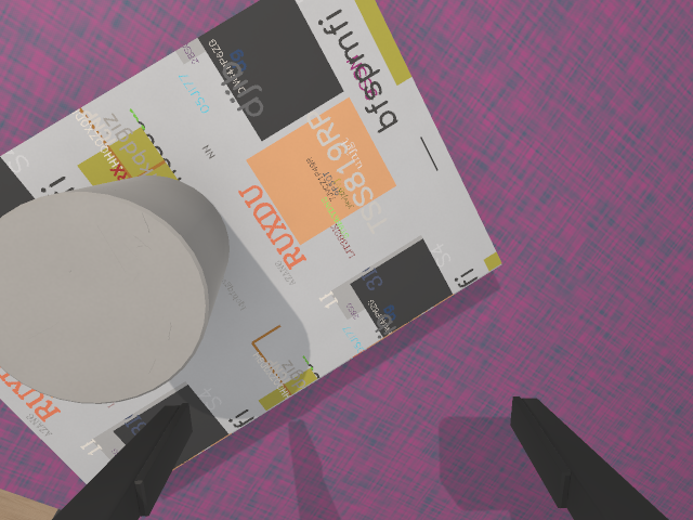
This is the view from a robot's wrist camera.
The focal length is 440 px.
estimated depth of the cylinder at x=108, y=287 (centimetres)	10.1
the cylinder at x=108, y=287 to the book at x=289, y=199 dist (centimetres)	7.9
camera depth of the spot at x=670, y=67 (centimetres)	21.5
viewer distance to the spot at x=66, y=40 (centimetres)	16.9
the book at x=289, y=199 camera range (centimetres)	16.6
nearest pick (the spot at x=386, y=120, the spot at x=550, y=207)	spot at x=386, y=120
the spot at x=550, y=207 distance from the spot at x=514, y=195 (centimetres)	2.1
measured depth of the spot at x=335, y=380 (centimetres)	22.5
